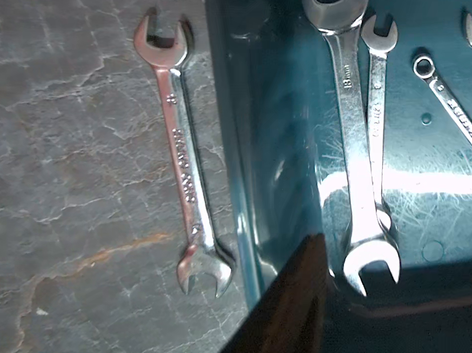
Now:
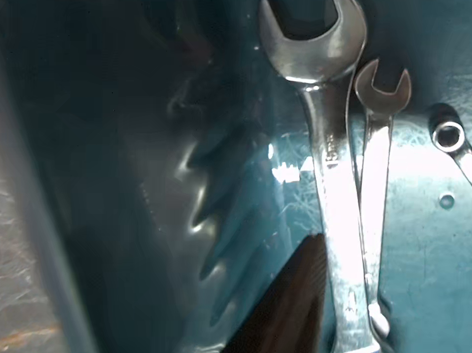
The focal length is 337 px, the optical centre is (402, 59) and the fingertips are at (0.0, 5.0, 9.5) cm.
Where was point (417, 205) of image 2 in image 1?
[406, 122]
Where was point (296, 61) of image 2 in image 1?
[324, 17]
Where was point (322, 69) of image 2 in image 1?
[341, 21]
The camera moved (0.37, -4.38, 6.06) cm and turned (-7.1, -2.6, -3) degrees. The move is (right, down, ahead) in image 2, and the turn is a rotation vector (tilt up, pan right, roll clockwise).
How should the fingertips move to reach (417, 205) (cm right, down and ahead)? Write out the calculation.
In image 1: (406, 122)
Lens distortion: small
Corrected for the turn = (406, 122) rotated by (7.1, 2.6, 3) degrees = (419, 80)
Disparity in y = 80 - 205 = -125 px
Pixels from centre = 80 - 59 = 21 px
Depth = (focal length * move down - pixels from centre * move ahead) / disparity = (337 * (-4.38) - 21 * 6.06) / (-125) = (-1476.06 - 127.26) / (-125) = -1603.32 / (-125) = 12.8 cm
Right of the camera: about 0.6 cm
Down from the camera: about 5.2 cm
From the fingertips = (right, down, depth) - fingertips = (0.6, 5.2, 12.8) - (0.0, 5.0, 9.5) = (0.6, 0.2, 3.3) cm
Would the fingertips close on that exact spot? no
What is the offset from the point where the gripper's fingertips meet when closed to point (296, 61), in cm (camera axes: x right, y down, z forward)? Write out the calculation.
In image 1: (324, 17)
Lens distortion: small
Corrected for the turn = (324, 17) rotated by (7.1, 2.6, 3) degrees = (342, -29)
Disparity in y = -29 - 61 = -90 px
Pixels from centre = -29 - 59 = -88 px
Depth = (focal length * move down - pixels from centre * move ahead) / disparity = (337 * (-4.38) - (-88) * 6.06) / (-90) = (-1476.06 - (-533.28)) / (-90) = -942.78 / (-90) = 10.5 cm
Right of the camera = (x - centre x) * depth / focal length = (296 - 402) * 10.5 / 337 = -3.3 cm
Down from the camera = (y - centre y) * depth / focal length = (61 - 59) * 10.5 / 337 = 0.1 cm
From the fingertips = (right, down, depth) - fingertips = (-3.3, 0.1, 10.5) - (0.0, 5.0, 9.5) = (-3.3, -4.9, 1.0) cm
Would the fingertips close on that exact spot? no
